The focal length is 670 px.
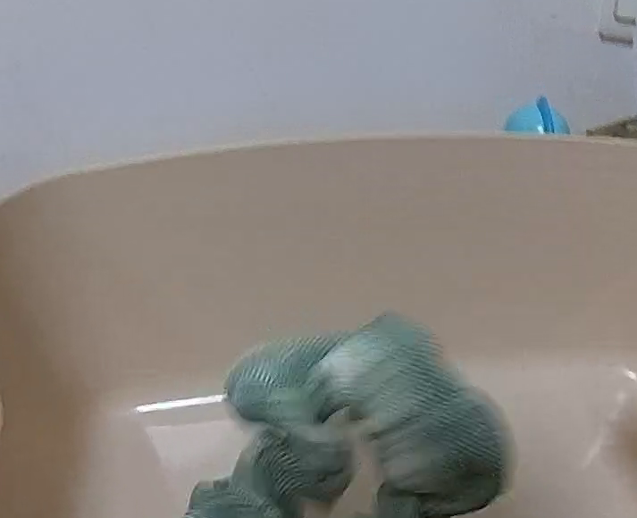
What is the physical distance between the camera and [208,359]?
0.915 feet

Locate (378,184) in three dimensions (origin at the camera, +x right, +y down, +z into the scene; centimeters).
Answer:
(2.2, -2.8, 24.4)

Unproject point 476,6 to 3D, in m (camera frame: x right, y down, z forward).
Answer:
(0.114, -0.188, 0.454)

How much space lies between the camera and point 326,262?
10.24 inches

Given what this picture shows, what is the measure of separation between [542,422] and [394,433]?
18.2 cm

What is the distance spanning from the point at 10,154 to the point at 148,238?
273 mm

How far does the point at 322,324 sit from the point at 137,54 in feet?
0.86

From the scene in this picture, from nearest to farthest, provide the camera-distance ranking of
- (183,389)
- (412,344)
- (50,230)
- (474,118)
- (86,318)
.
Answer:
1. (412,344)
2. (50,230)
3. (86,318)
4. (183,389)
5. (474,118)

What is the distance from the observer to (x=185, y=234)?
0.25 m

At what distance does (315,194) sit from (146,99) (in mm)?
257

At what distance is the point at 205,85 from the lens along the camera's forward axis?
0.46 metres

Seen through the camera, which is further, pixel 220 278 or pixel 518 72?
pixel 518 72

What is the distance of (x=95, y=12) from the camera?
1.344 ft

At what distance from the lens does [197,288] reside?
26.0 cm

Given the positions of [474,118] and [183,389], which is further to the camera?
[474,118]

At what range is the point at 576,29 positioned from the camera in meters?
0.47

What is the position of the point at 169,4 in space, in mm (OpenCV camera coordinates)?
(-97, -174, 418)

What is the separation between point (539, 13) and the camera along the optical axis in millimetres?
464

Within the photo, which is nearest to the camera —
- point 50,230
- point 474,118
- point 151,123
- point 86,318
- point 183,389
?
point 50,230

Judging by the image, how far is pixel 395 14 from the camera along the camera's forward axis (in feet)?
1.47

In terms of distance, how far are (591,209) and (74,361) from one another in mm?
219

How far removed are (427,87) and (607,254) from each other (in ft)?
0.84

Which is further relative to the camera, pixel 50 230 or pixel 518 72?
pixel 518 72
